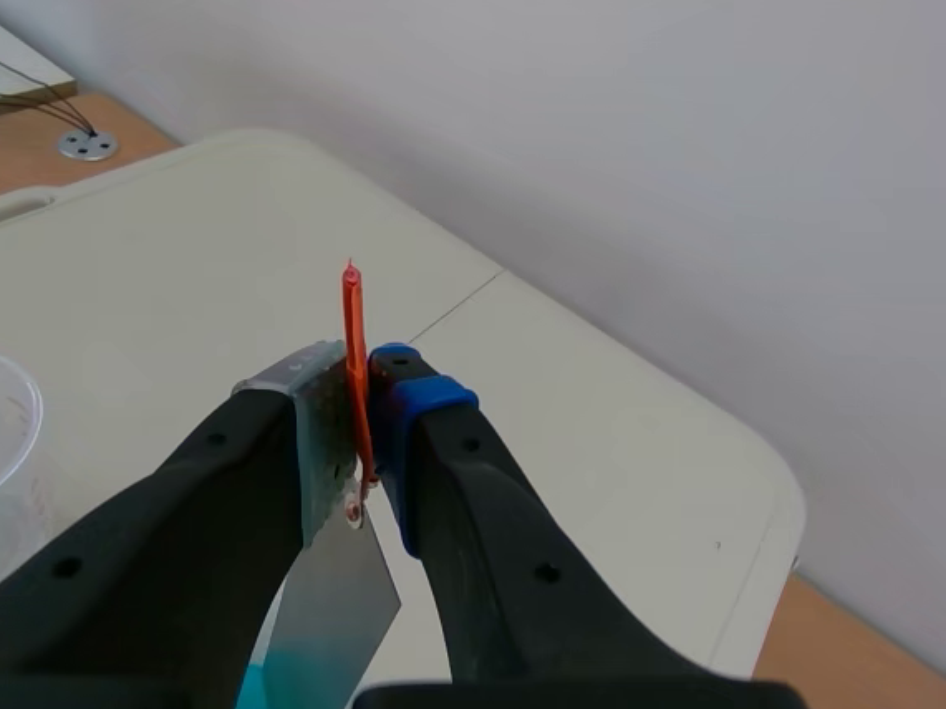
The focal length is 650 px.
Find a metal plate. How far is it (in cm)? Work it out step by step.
Location: (86, 148)
Opposite edges: (59, 143), (116, 149)
Size in pixels = √((116 − 59)² + (149 − 143)²) = 57 px
Physical size ≈ 7.2 cm
Depth = focal length × physical size / size in pixels = 650 × 7.2 / 57 = 82.1 cm
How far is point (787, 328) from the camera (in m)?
0.55
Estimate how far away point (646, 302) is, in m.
0.62
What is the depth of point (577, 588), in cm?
6.3
